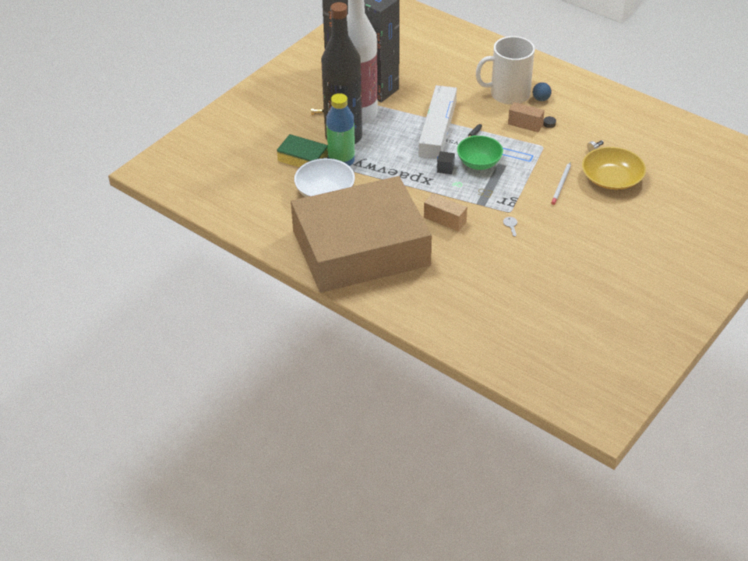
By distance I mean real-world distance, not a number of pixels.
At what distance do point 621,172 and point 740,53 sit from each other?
6.830 ft

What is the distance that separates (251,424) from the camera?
3140mm

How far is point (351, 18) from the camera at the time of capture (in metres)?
2.381

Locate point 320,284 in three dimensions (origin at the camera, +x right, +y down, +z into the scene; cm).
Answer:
(-9.4, 0.8, 217.8)

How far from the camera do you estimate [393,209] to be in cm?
223.3

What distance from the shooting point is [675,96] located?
4.086m

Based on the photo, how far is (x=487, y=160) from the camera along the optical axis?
2436 mm

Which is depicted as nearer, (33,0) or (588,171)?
(588,171)

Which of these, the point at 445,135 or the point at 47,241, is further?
the point at 47,241

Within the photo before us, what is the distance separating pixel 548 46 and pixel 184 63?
4.130 ft

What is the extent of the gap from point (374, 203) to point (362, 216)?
41 millimetres

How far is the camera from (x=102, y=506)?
2970mm

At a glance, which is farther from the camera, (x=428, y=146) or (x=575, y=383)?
(x=428, y=146)

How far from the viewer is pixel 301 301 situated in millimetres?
3444

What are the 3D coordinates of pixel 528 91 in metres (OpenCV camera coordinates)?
(0.321, -0.393, 2.571)

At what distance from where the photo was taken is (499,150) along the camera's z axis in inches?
95.54

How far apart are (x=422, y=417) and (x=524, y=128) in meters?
0.931

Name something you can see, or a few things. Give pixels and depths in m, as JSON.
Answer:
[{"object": "bowl", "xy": [323, 177], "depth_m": 2.405}, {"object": "pen", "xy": [561, 184], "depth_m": 2.380}]
